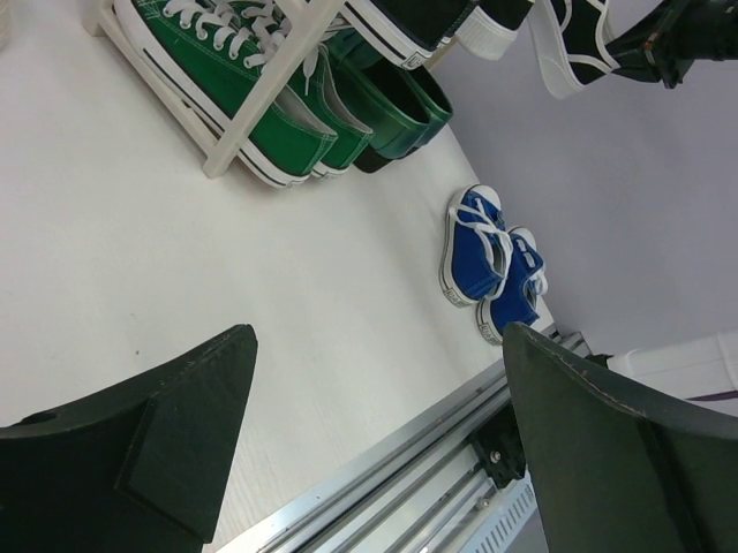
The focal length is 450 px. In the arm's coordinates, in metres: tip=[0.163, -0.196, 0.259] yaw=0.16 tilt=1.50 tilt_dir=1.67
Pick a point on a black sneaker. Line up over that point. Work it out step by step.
Black sneaker: at (406, 29)
Going straight down, the gripper lands at: (157, 463)
Offset right in the image ~ 0.042 m
Offset up in the image ~ 0.283 m
Image right, in the arm's axes = (cos(yaw), sin(yaw)) = (cos(0.16), sin(0.16)) = (0.987, 0.159)
Image up, in the arm's axes = (-sin(yaw), cos(yaw)) = (-0.159, 0.987)
Move = offset right * image right + offset up * image up = 0.042 * (0.987, 0.159) + 0.283 * (-0.159, 0.987) = (-0.004, 0.286) m
New position = tip + move = (0.163, -0.196) + (-0.004, 0.286) = (0.159, 0.090) m
Distance to move = sqrt((-0.004)**2 + 0.286**2) = 0.286 m
Lined up already (within 0.02 m)? 0.286 >= 0.02, so no
